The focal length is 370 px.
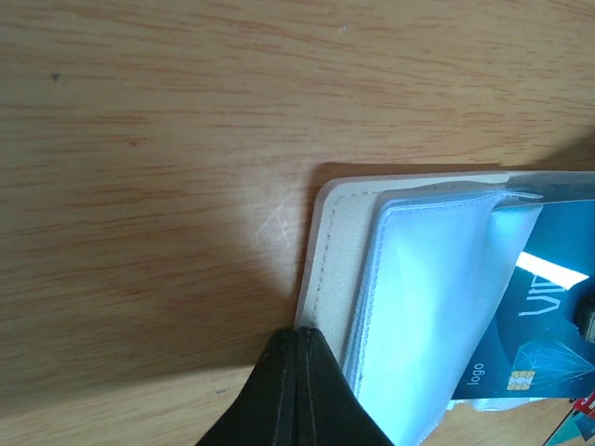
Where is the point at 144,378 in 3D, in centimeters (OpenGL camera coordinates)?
(-3.5, -3.7, -8.3)

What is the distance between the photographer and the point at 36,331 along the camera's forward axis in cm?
6.8

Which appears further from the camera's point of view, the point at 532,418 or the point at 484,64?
the point at 532,418

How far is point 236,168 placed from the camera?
6.9 cm

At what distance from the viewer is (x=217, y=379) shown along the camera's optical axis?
0.09m

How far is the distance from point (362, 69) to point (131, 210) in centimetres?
5.0

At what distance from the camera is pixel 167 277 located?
74mm

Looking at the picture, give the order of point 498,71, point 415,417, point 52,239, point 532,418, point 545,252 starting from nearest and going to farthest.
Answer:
point 52,239 → point 498,71 → point 545,252 → point 415,417 → point 532,418

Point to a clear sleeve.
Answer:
[438,279]

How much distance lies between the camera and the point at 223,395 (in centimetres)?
9.7

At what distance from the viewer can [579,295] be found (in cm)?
11.6

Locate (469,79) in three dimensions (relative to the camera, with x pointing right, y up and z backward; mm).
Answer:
(39, 32, -81)

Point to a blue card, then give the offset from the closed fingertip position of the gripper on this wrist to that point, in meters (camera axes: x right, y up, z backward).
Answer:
[540,344], offset (0.086, -0.010, -0.031)

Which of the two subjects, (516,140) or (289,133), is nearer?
(289,133)

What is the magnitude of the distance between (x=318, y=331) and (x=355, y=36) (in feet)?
0.21

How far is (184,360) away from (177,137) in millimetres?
53

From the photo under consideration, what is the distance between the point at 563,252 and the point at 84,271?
0.13 m

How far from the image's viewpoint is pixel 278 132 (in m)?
0.07

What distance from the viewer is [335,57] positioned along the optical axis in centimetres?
6.7
